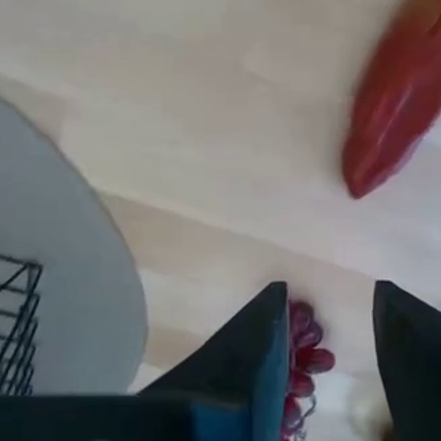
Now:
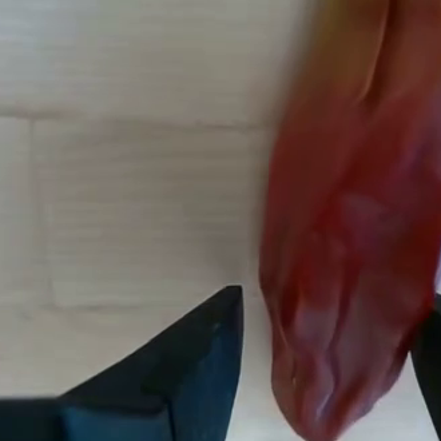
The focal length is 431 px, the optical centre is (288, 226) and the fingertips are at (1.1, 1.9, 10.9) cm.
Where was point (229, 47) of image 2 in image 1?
out of view
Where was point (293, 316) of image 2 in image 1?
[369, 120]
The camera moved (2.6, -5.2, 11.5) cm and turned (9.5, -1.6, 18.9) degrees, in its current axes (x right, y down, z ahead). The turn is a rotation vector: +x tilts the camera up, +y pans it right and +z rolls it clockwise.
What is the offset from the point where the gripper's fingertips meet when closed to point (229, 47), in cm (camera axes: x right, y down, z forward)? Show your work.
In image 1: out of view, so can't triangulate
Depth: about 9.5 cm
Right of the camera = (x - centre x) * depth / focal length = (229 - 288) * 9.5 / 431 = -1.3 cm
Down from the camera = (y - centre y) * depth / focal length = (47 - 226) * 9.5 / 431 = -3.9 cm
Offset = (right, down, depth) - fingertips = (-1.3, -3.9, 9.5) - (1.1, 1.9, 10.9) = (-2.4, -5.8, -1.4) cm
If I closed now, would that point be between the fingertips? no
